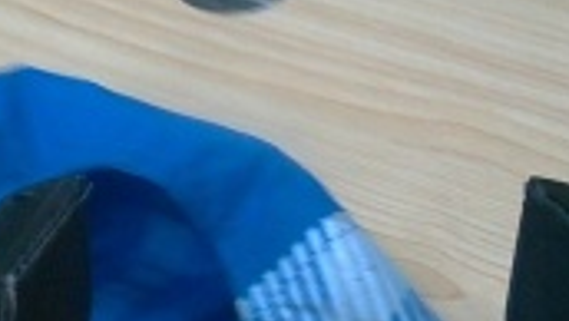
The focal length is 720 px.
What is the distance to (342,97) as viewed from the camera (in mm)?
254

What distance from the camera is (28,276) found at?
7.3 cm

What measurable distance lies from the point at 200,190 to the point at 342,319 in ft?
0.14

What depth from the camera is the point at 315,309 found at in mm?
154

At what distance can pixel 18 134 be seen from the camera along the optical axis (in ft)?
0.54

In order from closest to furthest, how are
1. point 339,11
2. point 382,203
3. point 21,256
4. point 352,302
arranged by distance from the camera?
point 21,256
point 352,302
point 382,203
point 339,11

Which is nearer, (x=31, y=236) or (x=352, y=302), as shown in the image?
(x=31, y=236)

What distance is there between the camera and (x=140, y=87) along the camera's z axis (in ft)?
0.83

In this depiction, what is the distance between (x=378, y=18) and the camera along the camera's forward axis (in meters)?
0.28

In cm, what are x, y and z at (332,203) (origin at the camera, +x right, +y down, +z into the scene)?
(1.1, 1.0, 16.5)

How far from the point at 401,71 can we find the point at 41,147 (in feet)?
0.47

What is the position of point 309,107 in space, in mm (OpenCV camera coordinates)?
(8, -18, 250)

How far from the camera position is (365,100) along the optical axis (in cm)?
25.3

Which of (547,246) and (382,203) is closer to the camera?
(547,246)

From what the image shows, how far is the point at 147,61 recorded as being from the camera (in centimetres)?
26.2

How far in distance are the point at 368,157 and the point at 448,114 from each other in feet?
0.11

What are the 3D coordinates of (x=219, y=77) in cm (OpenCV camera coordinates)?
(-2.3, -2.9, 25.8)

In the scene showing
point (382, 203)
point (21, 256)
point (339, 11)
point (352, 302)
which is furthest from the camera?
point (339, 11)

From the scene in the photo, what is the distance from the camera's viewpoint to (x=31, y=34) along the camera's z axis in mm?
269

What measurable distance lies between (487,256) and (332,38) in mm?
104

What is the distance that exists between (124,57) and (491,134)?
132 millimetres

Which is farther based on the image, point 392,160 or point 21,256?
point 392,160

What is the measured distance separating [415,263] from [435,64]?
8.7 cm
